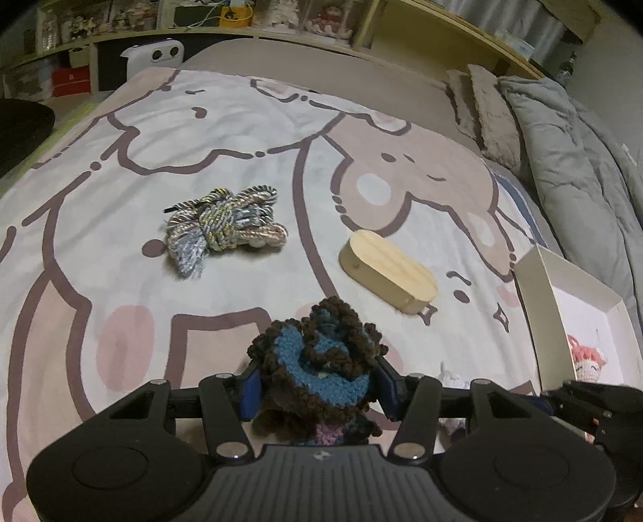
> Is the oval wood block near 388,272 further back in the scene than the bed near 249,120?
Nope
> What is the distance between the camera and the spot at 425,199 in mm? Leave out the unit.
360
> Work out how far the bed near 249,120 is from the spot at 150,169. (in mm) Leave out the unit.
170
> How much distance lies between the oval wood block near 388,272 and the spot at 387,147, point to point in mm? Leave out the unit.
269
